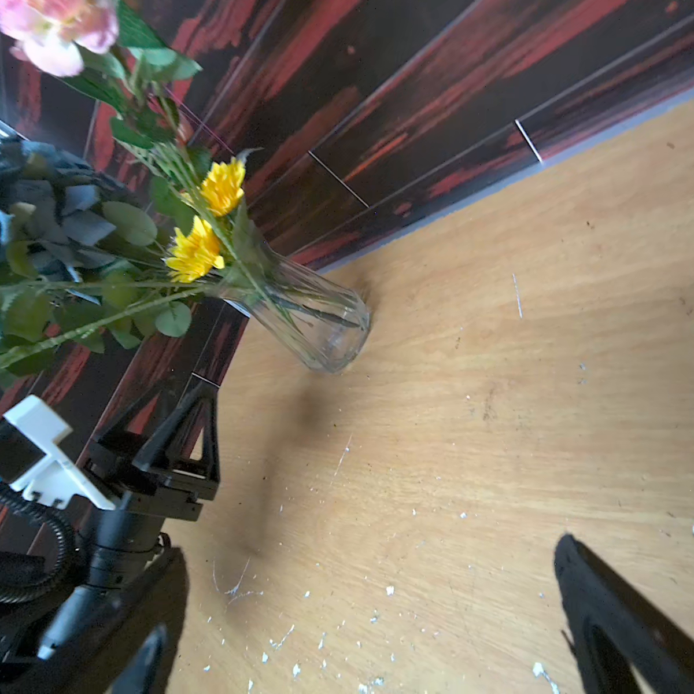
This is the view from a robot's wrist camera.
Q: how long is the vase actually, not in the image
A: 7.0in
Q: I'm curious how wide the vase is.
A: 3.3in
Q: depth of the vase
A: 17.8in
